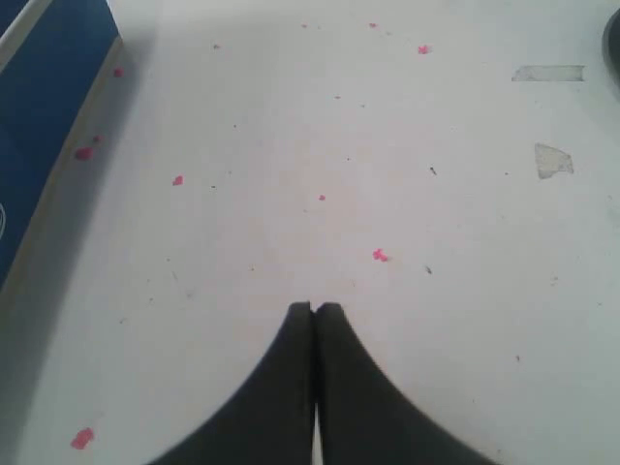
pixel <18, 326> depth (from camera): 25 centimetres.
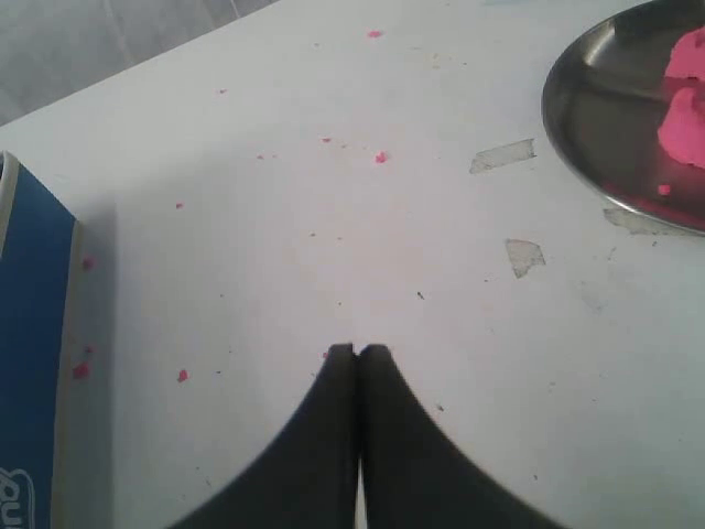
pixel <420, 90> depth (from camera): 49 centimetres.
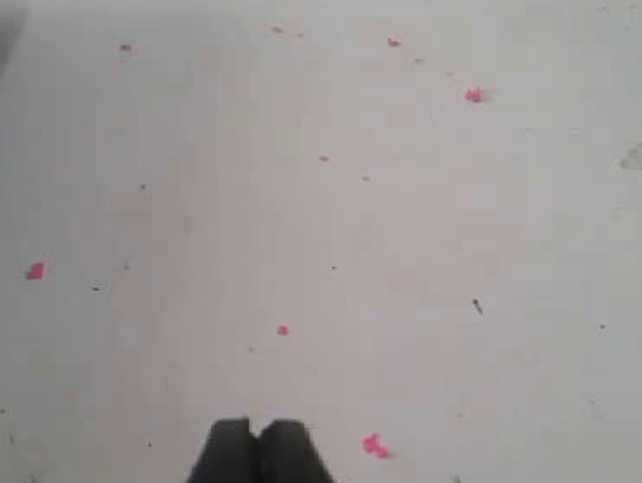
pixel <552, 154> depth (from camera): 39 centimetres.
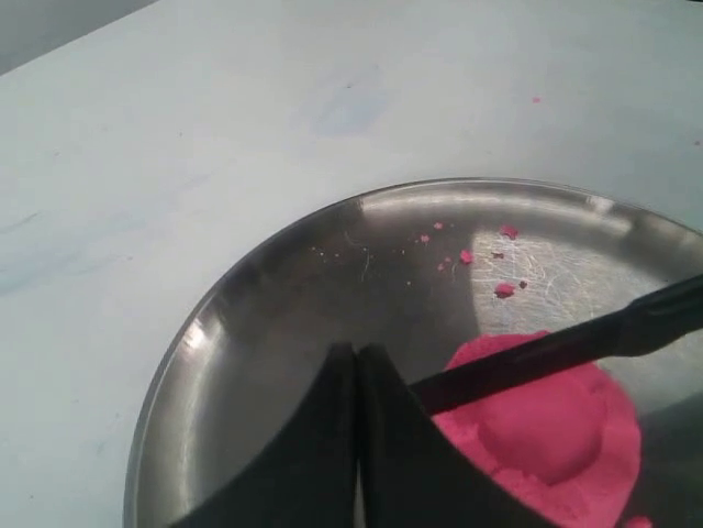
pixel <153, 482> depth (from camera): 18 centimetres.
